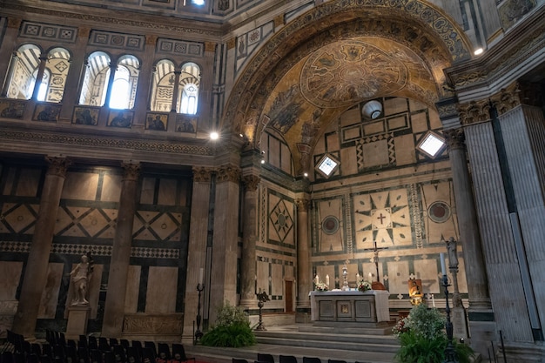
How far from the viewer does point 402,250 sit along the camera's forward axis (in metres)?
17.6

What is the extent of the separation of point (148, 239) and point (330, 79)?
11.4 meters

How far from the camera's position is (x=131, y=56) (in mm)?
16703

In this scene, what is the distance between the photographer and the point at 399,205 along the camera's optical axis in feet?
60.1

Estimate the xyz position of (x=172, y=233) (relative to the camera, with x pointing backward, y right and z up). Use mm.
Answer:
(-15961, -4299, -2253)

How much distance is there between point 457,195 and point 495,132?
210 cm

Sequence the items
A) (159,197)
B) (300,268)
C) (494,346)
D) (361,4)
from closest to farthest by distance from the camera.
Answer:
(494,346) → (361,4) → (159,197) → (300,268)

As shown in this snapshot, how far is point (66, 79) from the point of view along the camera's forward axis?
51.6ft

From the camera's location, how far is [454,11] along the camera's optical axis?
1171cm

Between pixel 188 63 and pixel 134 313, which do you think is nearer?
pixel 134 313

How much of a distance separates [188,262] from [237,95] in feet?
24.2

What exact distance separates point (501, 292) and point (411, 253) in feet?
27.2

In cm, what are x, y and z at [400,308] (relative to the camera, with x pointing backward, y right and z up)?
(-1695, 588, -582)

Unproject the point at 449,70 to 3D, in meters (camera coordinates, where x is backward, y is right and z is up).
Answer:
(-10.95, 5.24, 3.27)

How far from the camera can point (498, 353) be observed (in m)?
9.02

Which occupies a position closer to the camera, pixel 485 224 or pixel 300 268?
pixel 485 224

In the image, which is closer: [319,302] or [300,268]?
[319,302]

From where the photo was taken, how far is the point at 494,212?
31.9 feet

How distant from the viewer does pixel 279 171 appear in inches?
787

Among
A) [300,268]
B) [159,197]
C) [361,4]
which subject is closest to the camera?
[361,4]

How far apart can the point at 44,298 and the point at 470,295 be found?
1486cm

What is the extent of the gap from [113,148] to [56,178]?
241 cm

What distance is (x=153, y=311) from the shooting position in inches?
578
